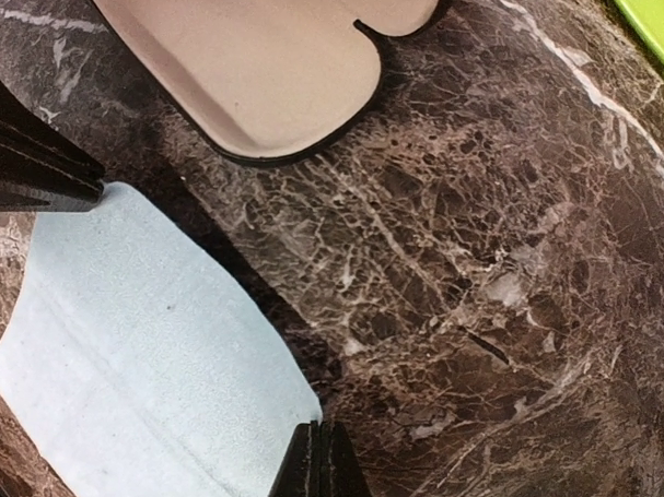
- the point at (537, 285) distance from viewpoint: 4.3 inches.
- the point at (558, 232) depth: 4.3 inches.
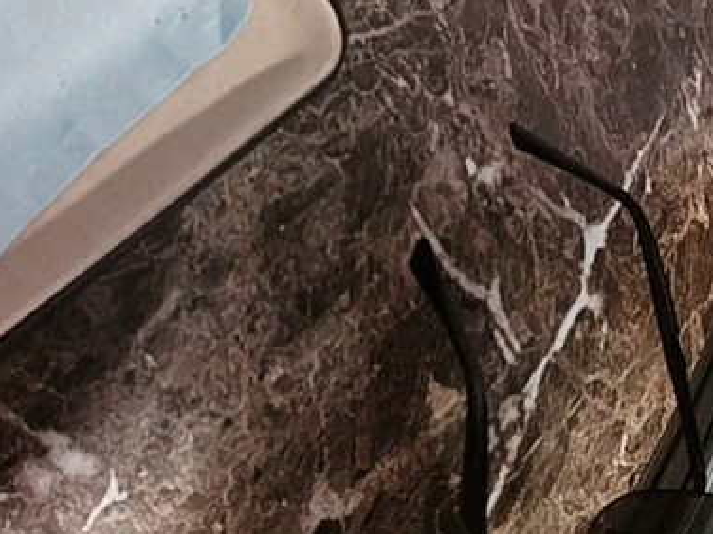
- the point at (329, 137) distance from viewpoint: 7.3 inches.
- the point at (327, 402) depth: 7.2 inches.
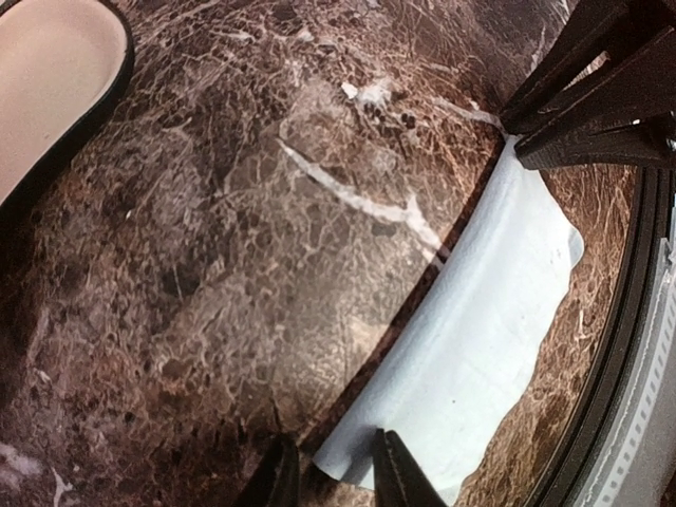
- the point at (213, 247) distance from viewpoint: 3.6 inches.
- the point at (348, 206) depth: 4.2 inches.
